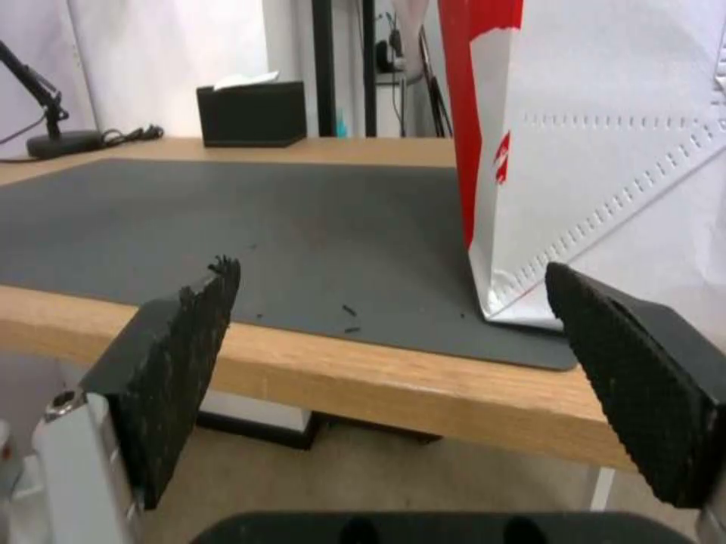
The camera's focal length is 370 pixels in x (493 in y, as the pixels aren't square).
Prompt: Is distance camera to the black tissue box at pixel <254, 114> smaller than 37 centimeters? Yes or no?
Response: no

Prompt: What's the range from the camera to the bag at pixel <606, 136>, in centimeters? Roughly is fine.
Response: approximately 20 centimeters

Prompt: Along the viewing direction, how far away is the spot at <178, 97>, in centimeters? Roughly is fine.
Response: approximately 94 centimeters

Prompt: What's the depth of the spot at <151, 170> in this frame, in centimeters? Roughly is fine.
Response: approximately 64 centimeters

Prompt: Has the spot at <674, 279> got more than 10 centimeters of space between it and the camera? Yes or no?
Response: yes

